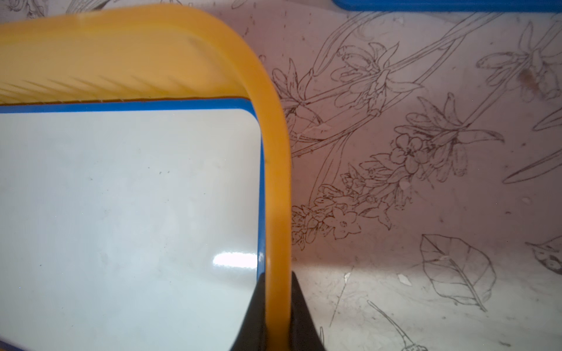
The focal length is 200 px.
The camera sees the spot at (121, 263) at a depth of 14 centimeters.
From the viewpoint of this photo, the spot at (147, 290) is 14 centimeters away.
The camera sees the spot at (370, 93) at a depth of 12 centimeters.
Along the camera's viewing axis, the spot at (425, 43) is 12 centimeters out.
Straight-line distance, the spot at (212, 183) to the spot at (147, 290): 9 centimeters.
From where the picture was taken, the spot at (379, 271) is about 13 centimeters away.
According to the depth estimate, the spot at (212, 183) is 13 centimeters from the camera.
